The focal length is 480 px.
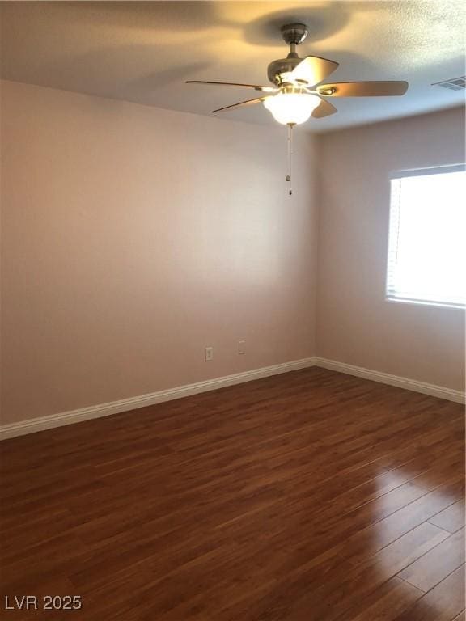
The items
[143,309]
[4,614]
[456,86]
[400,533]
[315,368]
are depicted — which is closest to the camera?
[4,614]

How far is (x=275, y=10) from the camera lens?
224cm

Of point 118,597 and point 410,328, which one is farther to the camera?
point 410,328

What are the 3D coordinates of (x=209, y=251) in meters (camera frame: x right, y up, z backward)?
(-0.22, 0.55, -4.46)

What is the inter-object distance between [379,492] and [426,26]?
2505 millimetres

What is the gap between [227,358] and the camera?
4.76 m

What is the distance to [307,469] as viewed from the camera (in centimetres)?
309

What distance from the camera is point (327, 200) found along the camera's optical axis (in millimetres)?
5254

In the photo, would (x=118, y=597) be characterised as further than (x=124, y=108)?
No

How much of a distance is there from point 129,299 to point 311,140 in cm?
267

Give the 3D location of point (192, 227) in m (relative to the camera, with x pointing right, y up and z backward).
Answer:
(-0.36, 0.74, -4.33)

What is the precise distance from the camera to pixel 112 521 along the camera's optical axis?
253 cm

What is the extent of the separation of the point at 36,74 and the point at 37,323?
1696 millimetres

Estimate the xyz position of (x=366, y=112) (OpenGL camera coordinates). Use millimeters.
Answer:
(1149, 1698, -4145)

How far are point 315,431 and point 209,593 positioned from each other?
1834 mm

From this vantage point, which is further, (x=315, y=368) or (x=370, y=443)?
(x=315, y=368)

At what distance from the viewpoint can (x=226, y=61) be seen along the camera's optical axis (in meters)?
2.88

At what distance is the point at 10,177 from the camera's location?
336 centimetres

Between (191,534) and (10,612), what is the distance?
2.78 ft

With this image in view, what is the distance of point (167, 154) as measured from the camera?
4090mm

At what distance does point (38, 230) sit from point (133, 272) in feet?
2.69

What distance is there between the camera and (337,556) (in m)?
2.26

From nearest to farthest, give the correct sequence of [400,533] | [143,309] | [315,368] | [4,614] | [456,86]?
[4,614]
[400,533]
[456,86]
[143,309]
[315,368]
